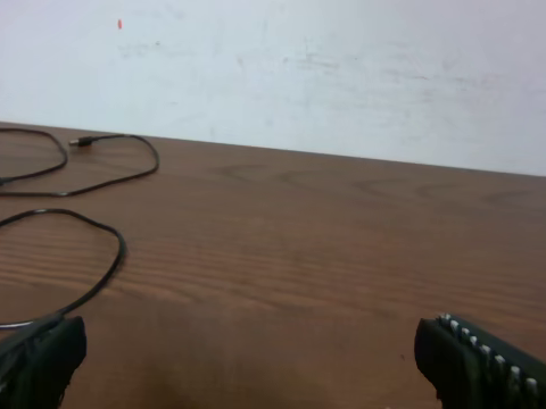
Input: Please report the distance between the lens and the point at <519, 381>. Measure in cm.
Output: 6.5 cm
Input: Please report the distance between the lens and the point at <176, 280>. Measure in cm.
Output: 33.4 cm
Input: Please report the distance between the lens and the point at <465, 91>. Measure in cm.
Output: 58.3 cm
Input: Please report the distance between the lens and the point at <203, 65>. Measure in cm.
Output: 54.8 cm
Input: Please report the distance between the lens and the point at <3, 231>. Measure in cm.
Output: 35.6 cm
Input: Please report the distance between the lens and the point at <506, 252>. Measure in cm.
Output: 44.4 cm
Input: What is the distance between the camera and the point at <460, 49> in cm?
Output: 55.1 cm
